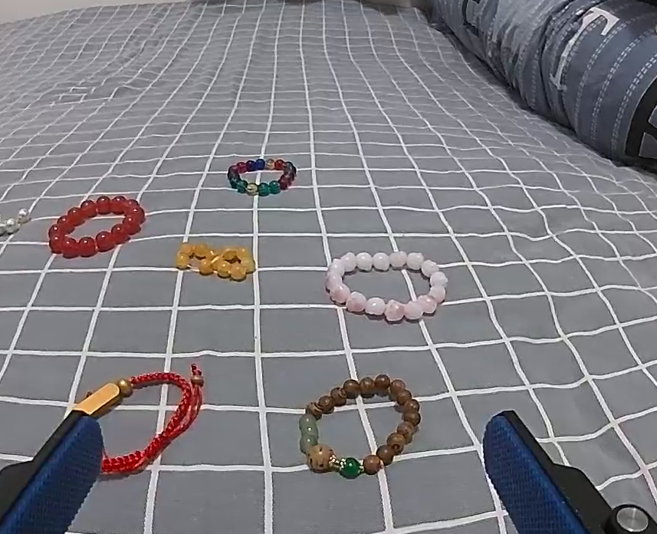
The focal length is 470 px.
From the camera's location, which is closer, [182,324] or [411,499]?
[411,499]

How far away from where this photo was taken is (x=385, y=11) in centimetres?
108.0

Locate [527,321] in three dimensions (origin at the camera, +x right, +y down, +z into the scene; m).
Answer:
(0.130, 0.034, 0.286)

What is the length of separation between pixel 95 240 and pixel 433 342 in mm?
240

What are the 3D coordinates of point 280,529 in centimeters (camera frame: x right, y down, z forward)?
(-1.8, 10.4, 16.7)

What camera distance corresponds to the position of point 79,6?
1.037 metres

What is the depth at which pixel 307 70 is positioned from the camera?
2.510 feet

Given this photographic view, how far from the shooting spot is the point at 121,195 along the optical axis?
374mm

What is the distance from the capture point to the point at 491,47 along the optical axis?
2.525ft

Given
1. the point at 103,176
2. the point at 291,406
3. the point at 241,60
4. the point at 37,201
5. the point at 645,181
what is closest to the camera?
the point at 291,406

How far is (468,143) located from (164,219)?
356 millimetres

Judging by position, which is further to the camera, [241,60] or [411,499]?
[241,60]

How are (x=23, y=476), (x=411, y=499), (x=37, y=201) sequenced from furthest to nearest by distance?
(x=37, y=201) > (x=411, y=499) > (x=23, y=476)

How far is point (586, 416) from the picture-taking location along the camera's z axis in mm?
226

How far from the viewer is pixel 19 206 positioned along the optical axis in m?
0.354

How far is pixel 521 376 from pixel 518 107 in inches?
23.99

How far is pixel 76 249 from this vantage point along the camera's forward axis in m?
0.300

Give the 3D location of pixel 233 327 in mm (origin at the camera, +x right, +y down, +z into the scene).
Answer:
(-54, 35, 264)

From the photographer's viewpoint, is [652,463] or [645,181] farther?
[645,181]

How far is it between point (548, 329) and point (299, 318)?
0.160 m

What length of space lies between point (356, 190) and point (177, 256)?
169mm

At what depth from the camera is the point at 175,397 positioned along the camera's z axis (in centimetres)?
21.9

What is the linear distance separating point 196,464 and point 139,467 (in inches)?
1.02
